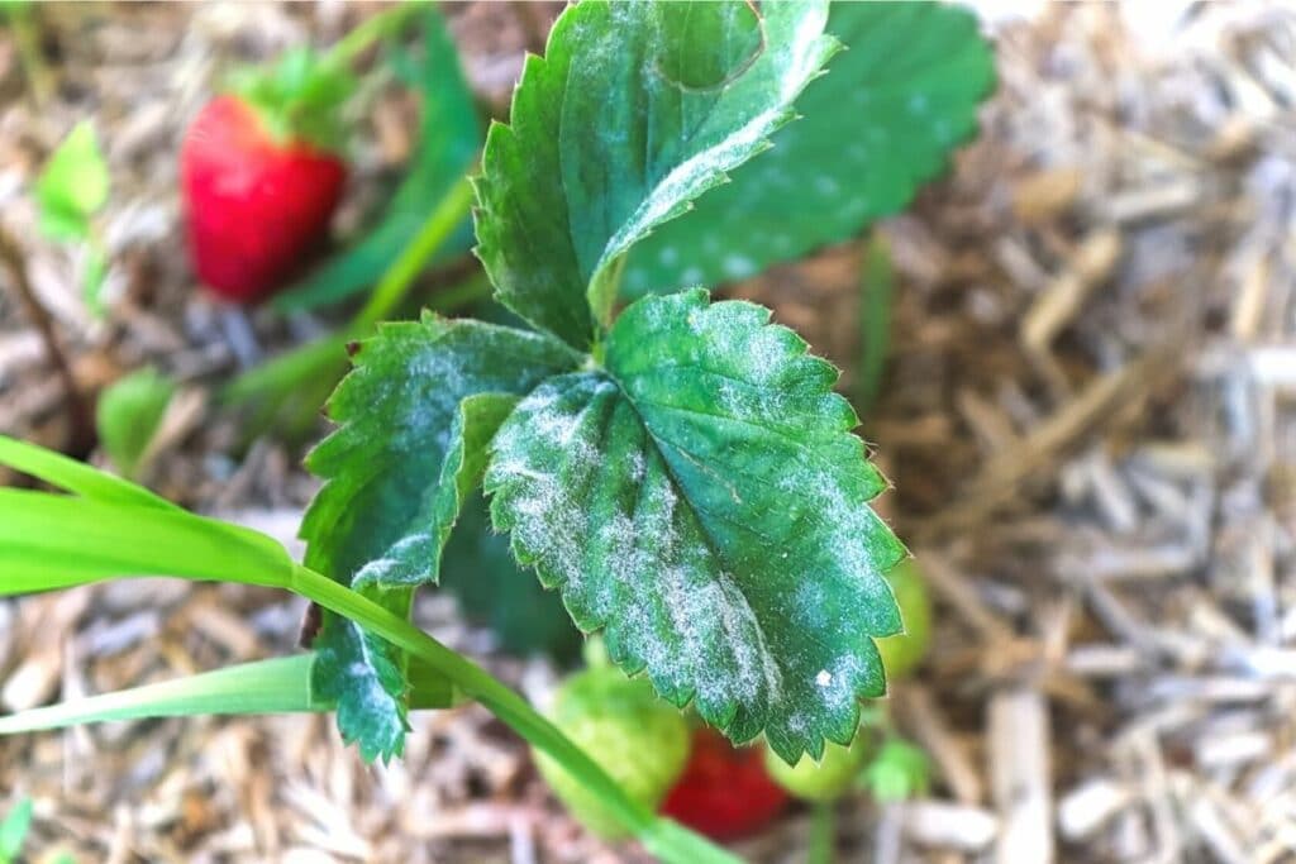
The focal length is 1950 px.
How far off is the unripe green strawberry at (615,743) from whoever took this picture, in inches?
Depth: 10.3 in.
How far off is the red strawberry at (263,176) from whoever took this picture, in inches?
Depth: 12.0 in.
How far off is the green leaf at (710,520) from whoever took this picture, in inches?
Depth: 8.5 in.
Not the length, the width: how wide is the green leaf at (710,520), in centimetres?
3.7 cm wide.
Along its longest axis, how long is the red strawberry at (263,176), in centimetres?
My estimate is 4.1 cm.
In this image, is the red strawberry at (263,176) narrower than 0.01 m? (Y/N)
N
